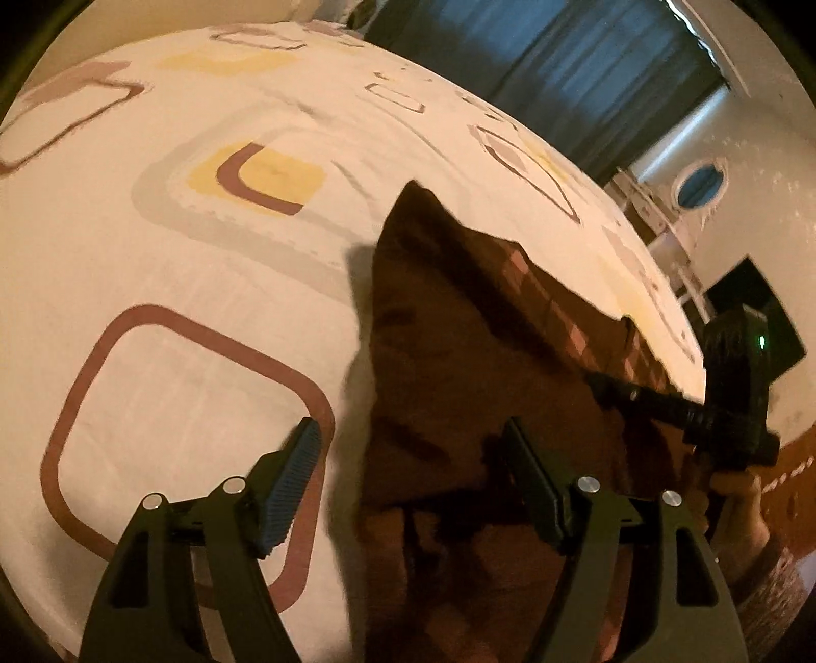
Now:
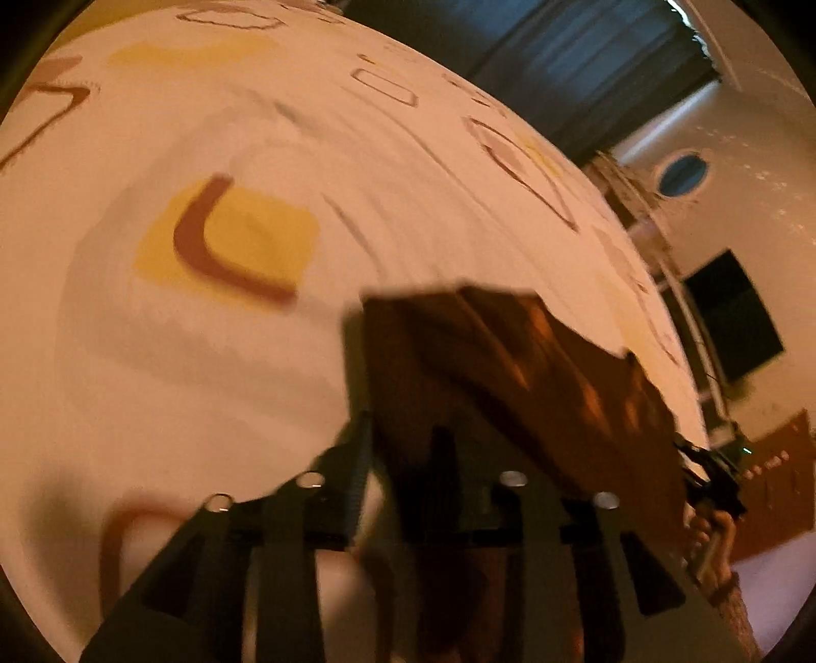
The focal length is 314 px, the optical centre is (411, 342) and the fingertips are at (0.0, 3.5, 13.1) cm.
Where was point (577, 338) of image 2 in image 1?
[563, 288]
